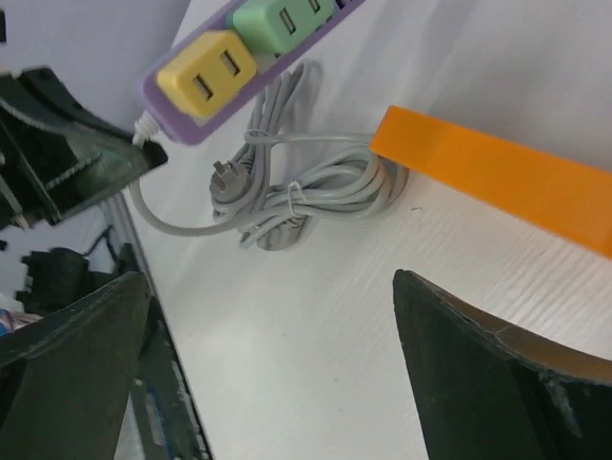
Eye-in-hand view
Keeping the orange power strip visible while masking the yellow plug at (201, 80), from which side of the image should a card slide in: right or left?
Left.
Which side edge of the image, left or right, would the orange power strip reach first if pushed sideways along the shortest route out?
Right.
